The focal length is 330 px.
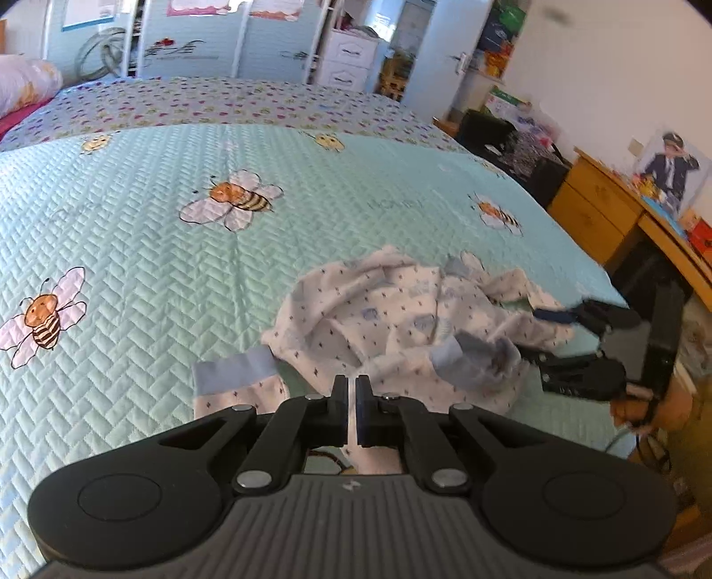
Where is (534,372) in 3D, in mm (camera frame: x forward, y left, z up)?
(381, -240, -90)

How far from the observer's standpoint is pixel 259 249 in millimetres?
410

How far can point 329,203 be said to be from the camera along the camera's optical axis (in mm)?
534

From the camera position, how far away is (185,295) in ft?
1.08

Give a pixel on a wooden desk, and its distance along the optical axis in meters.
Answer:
(623, 222), 1.001 meters

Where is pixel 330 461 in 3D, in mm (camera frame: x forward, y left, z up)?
(248, 16, -127)

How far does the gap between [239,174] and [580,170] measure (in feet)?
4.74

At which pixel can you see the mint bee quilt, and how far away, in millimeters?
(133,249), 351 millimeters

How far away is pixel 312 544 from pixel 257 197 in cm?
51.7

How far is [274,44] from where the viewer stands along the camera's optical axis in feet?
5.54

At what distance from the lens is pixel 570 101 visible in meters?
1.49

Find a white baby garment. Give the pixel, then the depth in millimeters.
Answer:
(378, 321), 362 millimeters

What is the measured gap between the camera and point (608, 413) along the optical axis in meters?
0.36

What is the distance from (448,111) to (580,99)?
1123 millimetres

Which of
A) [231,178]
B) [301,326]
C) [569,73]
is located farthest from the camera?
[569,73]

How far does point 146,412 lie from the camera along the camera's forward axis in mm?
231

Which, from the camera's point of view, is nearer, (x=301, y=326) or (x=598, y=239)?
(x=301, y=326)

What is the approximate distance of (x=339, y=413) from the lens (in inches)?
3.95

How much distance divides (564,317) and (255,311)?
1.119 ft

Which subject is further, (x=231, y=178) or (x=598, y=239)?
(x=598, y=239)
